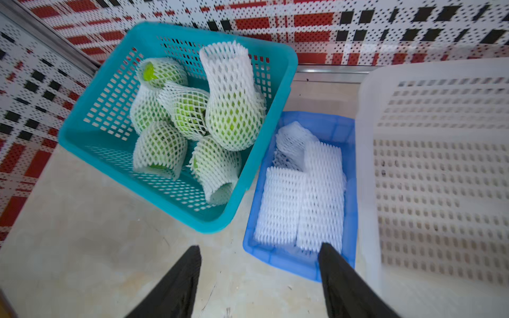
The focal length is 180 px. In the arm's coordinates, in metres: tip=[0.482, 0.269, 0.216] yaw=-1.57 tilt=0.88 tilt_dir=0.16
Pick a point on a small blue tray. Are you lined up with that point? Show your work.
Small blue tray: at (275, 260)
Where the gripper would land, going straight down: (279, 246)
Gap right in the image ≈ -0.005 m
Gap up in the image ≈ -0.015 m
Image right, in the arm's axes = (cos(yaw), sin(yaw)) = (cos(-1.57), sin(-1.57)) = (0.001, -1.000)
Image up, in the arm's axes = (-sin(yaw), cos(yaw)) = (1.000, 0.001)
Move = gap right * image right + gap up * image up = -0.005 * (0.001, -1.000) + (-0.015) * (1.000, 0.001) = (-0.015, 0.005) m
Goal = tip + move = (0.482, 0.269) + (-0.015, 0.005) = (0.467, 0.274) m
Distance to move = sqrt((-0.015)^2 + 0.005^2) = 0.016 m
Lined up (within 0.02 m)? 0.016 < 0.02, so yes
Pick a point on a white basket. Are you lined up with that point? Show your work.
White basket: at (440, 164)
Where the gripper would land, going straight down: (279, 246)
Gap right in the image ≈ 0.240 m
Gap up in the image ≈ 0.103 m
Image right, in the arm's axes = (cos(yaw), sin(yaw)) = (cos(-1.57), sin(-1.57)) = (0.001, -1.000)
Image up, in the arm's axes = (-sin(yaw), cos(yaw)) = (1.000, 0.001)
Move = gap right * image right + gap up * image up = 0.240 * (0.001, -1.000) + 0.103 * (1.000, 0.001) = (0.103, -0.240) m
Goal = tip + move = (0.482, 0.269) + (0.103, -0.240) = (0.585, 0.029) m
Distance to move = sqrt(0.103^2 + (-0.240)^2) = 0.261 m
Lined up (within 0.02 m)? 0.261 >= 0.02, so no
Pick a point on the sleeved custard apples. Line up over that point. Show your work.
Sleeved custard apples: at (233, 110)
Where the gripper would land, going straight down: (279, 246)
Gap right in the image ≈ -0.040 m
Gap up in the image ≈ 0.139 m
Image right, in the arm's axes = (cos(yaw), sin(yaw)) = (cos(-1.57), sin(-1.57)) = (0.001, -1.000)
Image up, in the arm's axes = (-sin(yaw), cos(yaw)) = (1.000, 0.001)
Move = gap right * image right + gap up * image up = -0.040 * (0.001, -1.000) + 0.139 * (1.000, 0.001) = (0.139, 0.040) m
Goal = tip + move = (0.482, 0.269) + (0.139, 0.040) = (0.621, 0.309) m
Distance to move = sqrt(0.139^2 + 0.040^2) = 0.145 m
Lined up before moving (within 0.02 m)? 0.145 >= 0.02, so no
